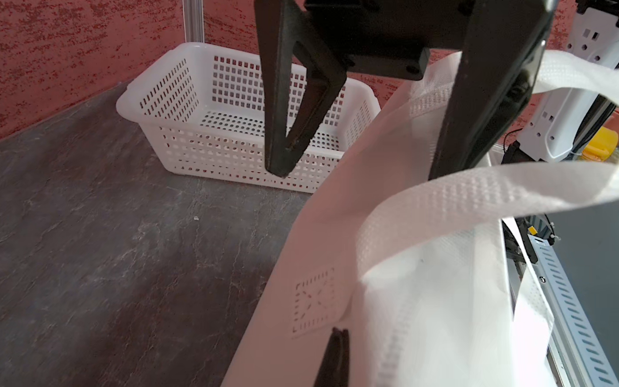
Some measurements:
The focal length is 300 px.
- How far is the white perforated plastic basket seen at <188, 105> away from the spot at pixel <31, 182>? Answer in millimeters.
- Roughly 222 millimeters.
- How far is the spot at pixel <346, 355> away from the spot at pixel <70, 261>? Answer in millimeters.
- Roughly 367 millimeters.
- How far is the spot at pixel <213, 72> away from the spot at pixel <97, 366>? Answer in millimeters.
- Roughly 448 millimeters.
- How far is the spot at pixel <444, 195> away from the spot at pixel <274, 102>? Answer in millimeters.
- Roughly 90 millimeters.
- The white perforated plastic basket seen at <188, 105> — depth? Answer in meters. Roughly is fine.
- Roughly 0.54 meters.
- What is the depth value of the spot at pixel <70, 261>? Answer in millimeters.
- Roughly 350 millimeters.
